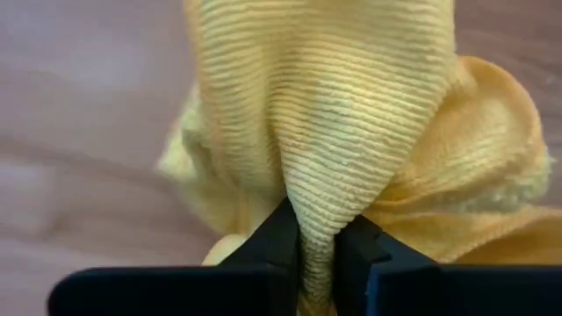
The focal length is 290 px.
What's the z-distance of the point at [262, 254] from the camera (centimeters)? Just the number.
6.2
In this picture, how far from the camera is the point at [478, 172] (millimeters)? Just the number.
95
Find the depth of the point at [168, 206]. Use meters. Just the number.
0.135
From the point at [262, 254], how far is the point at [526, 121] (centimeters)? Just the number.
10.2
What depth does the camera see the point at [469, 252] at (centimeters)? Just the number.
10.6
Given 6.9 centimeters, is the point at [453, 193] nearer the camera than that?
no
